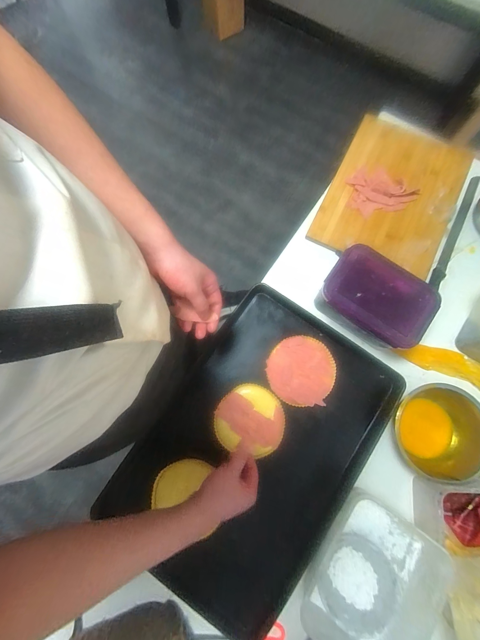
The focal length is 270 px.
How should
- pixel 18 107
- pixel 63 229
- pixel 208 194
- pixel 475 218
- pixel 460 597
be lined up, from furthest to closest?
pixel 208 194, pixel 475 218, pixel 460 597, pixel 18 107, pixel 63 229

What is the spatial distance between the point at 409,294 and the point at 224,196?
1472 mm

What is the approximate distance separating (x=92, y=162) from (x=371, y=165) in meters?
0.679

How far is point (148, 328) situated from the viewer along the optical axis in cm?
30.1

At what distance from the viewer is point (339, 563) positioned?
52.0 cm

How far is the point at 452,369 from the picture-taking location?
1.992 ft

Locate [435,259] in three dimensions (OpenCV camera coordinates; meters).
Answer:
(0.478, -0.147, 0.667)

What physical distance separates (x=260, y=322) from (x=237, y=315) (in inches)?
2.33

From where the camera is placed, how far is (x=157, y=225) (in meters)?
0.368

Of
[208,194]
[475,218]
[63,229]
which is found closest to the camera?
[63,229]

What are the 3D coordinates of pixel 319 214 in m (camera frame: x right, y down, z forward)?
(0.199, -0.267, 0.687)

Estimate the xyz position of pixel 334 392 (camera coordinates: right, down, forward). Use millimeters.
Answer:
(220, 167, 632)

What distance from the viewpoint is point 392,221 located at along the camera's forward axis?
26.69 inches

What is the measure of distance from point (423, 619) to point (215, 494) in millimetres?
383

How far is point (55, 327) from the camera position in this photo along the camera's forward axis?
0.176 m

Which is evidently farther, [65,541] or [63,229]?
[65,541]

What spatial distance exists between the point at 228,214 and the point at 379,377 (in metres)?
1.406

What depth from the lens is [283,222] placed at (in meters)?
1.633

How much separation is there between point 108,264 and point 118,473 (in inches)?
18.17

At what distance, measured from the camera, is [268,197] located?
1.696 metres

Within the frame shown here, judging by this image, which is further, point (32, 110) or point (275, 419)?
point (275, 419)

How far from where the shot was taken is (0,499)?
1290 millimetres

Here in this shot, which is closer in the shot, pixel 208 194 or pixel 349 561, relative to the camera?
pixel 349 561
